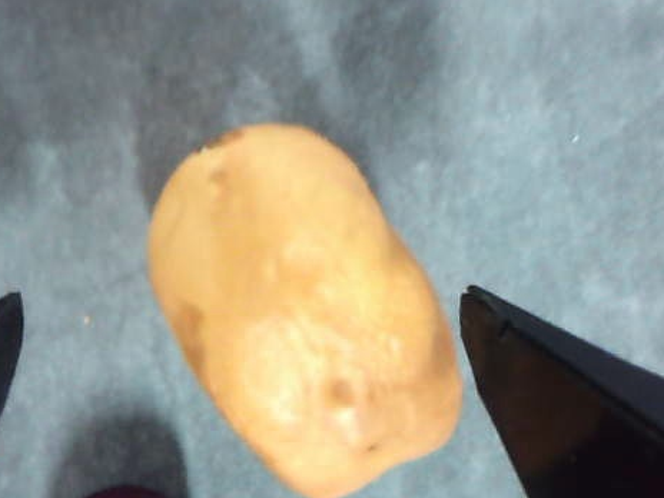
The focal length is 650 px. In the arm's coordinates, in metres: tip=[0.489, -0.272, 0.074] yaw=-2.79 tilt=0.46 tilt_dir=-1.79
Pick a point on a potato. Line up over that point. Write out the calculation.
Potato: at (301, 308)
Spot straight below the gripper: (243, 311)
Offset right in the picture ≈ 0.011 m
Offset up in the picture ≈ 0.000 m
Picture right, in the arm's axes = (cos(yaw), sin(yaw)) = (cos(-2.79), sin(-2.79)) = (-0.939, -0.344)
Picture up, in the arm's axes = (-sin(yaw), cos(yaw)) = (0.344, -0.939)
Move = offset right * picture right + offset up * picture up = 0.011 * (-0.939, -0.344) + 0.000 * (0.344, -0.939) = (-0.010, -0.004) m
Target = tip + move = (0.489, -0.272) + (-0.010, -0.004) = (0.479, -0.276) m
Distance to move = sqrt((-0.010)^2 + (-0.004)^2) = 0.011 m
Lined up before moving (within 0.02 m)? 0.011 < 0.02, so yes
